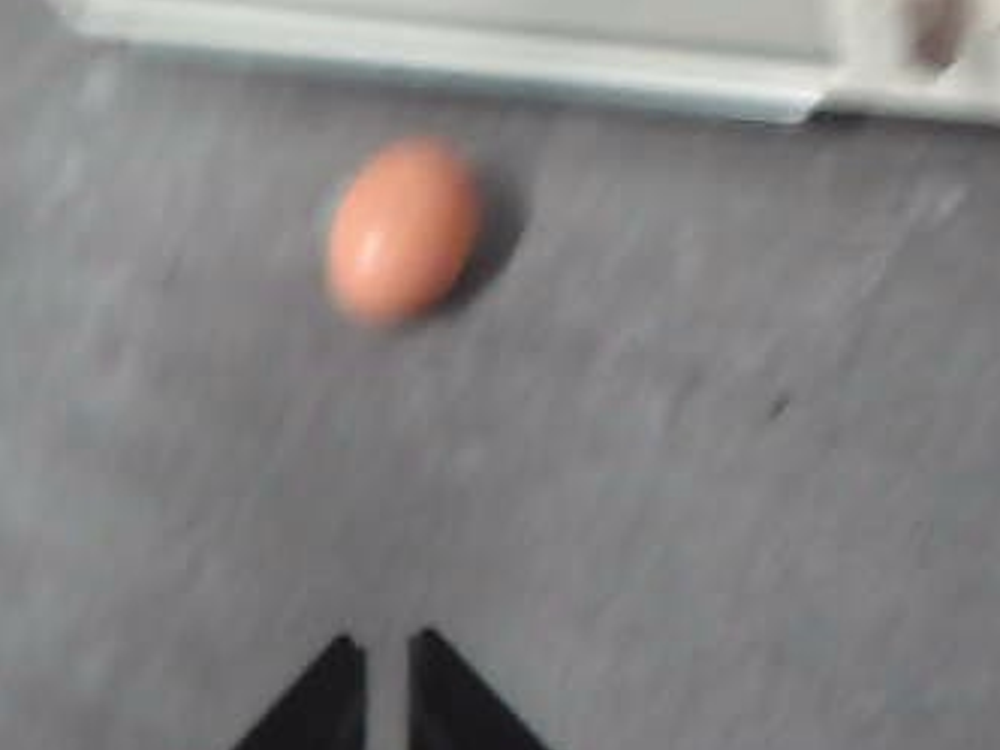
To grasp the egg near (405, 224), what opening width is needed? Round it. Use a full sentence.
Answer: From the image, the width of the egg near (405, 224) is estimated at 4 cm.
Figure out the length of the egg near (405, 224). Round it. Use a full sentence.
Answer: Measured along its longest side, the egg near (405, 224) is about 6 cm.
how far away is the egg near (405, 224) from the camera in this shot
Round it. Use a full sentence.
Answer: The egg near (405, 224) lies at roughly 40 cm from the camera.
